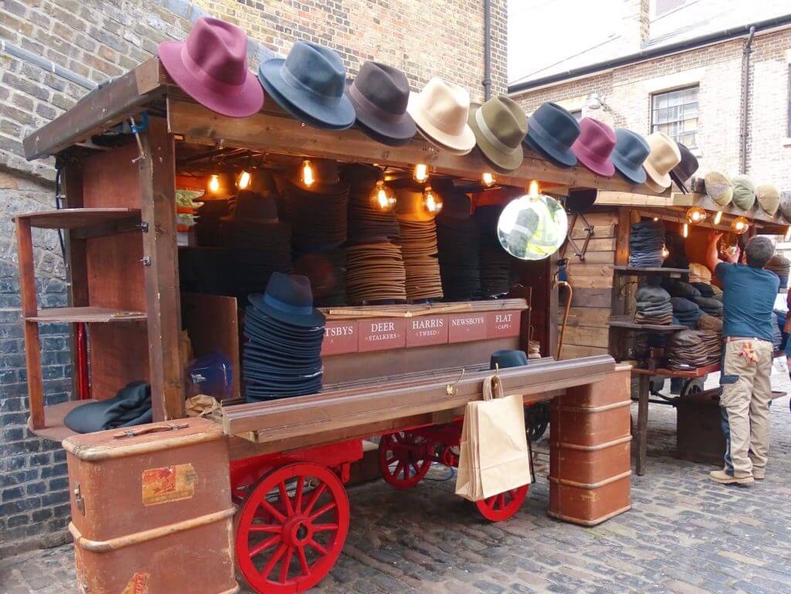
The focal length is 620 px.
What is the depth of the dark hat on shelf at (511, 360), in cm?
492.2
